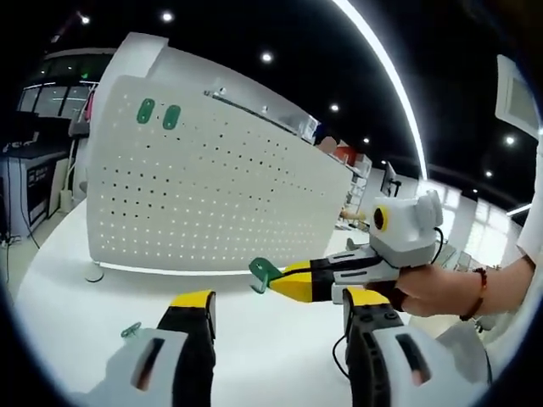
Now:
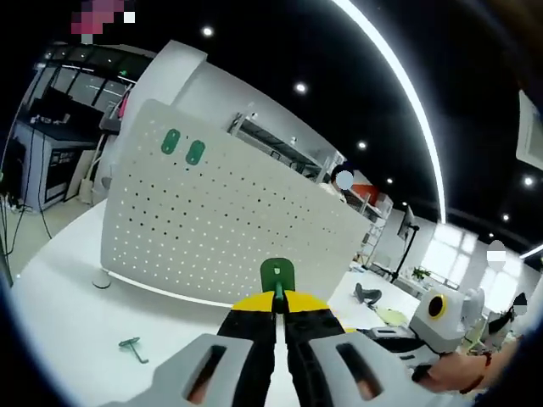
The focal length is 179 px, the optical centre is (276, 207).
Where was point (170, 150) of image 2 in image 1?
[146, 119]
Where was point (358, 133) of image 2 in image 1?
[330, 96]
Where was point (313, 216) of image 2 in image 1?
[295, 168]
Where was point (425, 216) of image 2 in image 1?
[406, 174]
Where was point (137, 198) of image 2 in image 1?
[118, 175]
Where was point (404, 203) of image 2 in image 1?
[383, 162]
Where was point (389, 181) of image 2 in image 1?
[366, 140]
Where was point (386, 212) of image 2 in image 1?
[366, 171]
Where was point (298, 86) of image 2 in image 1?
[264, 56]
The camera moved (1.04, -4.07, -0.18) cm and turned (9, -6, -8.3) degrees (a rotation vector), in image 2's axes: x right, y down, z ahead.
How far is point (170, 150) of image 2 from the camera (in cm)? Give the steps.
In image 1: (146, 119)
Lens distortion: too large to triangulate
Depth ≈ 26.2 cm
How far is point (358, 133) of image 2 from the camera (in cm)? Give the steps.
In image 1: (330, 96)
Lens distortion: too large to triangulate
Depth ≈ 298.8 cm
